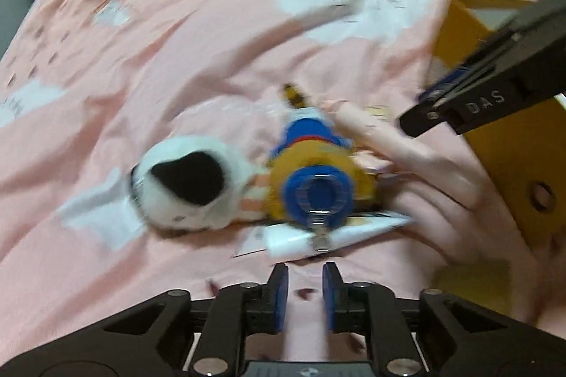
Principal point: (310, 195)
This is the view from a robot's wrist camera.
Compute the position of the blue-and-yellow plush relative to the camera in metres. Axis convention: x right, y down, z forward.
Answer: [0.003, -0.012, 0.216]
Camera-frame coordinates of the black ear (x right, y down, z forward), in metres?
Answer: [-0.075, -0.006, 0.199]
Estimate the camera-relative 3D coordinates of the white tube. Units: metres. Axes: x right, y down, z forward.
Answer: [0.001, 0.035, 0.226]
